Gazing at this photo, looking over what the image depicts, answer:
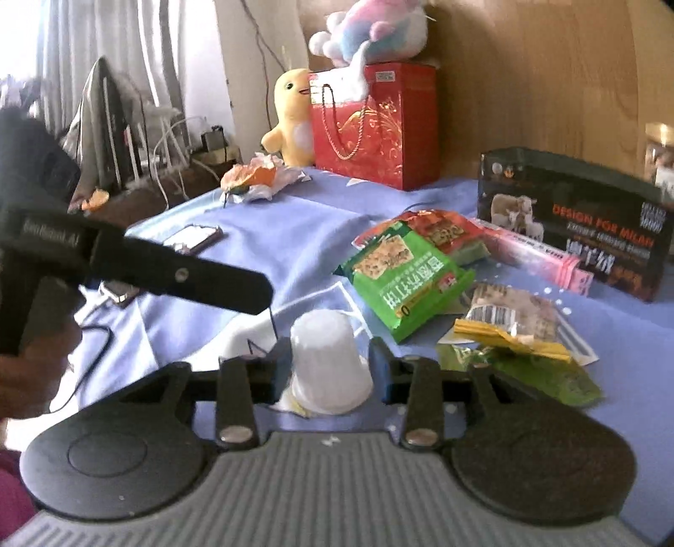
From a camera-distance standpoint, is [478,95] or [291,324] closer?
[291,324]

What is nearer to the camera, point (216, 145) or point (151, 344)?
point (151, 344)

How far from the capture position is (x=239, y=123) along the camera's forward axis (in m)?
0.712

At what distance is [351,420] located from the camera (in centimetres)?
14.2

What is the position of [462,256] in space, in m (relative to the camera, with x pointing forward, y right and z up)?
(0.232, 0.104, 0.012)

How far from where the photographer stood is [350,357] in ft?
0.440

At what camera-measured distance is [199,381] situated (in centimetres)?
8.3

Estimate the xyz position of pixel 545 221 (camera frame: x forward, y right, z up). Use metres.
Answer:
(0.227, 0.190, 0.045)

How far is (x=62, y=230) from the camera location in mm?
78

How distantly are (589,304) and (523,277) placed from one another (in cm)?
6.2

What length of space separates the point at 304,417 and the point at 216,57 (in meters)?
0.834

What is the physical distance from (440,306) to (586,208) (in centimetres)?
15.8

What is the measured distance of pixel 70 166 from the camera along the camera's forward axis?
0.145 m

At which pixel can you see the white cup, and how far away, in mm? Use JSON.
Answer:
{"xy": [330, 366], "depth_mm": 131}

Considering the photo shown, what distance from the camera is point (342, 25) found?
358mm

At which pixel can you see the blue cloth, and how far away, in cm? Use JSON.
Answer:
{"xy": [261, 234], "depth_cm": 35.9}

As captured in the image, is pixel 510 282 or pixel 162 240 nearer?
pixel 510 282

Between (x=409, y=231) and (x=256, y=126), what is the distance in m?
0.675

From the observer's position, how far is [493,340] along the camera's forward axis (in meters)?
0.140
